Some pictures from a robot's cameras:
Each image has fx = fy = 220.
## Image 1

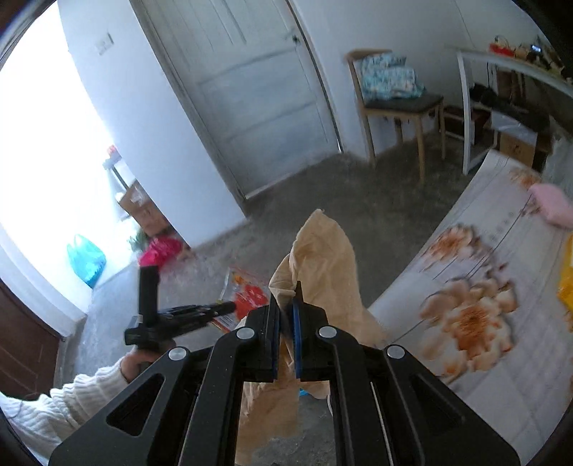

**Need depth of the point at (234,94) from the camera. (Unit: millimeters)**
About 1097 mm.

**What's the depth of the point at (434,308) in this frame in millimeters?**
About 193 mm.

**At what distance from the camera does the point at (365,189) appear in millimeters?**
About 1133 mm.

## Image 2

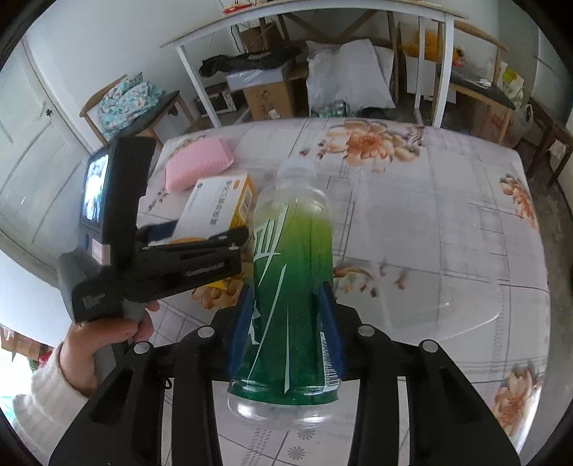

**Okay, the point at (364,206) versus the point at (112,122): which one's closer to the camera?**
The point at (364,206).

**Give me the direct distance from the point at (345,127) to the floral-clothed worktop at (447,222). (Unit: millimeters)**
About 205 mm.

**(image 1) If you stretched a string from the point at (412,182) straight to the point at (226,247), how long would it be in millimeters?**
About 1108 mm.

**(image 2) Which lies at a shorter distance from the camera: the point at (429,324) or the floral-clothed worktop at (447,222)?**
The point at (429,324).

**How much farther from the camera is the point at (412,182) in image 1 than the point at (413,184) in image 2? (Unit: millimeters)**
813 mm.

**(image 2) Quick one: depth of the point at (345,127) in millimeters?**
About 298 mm.

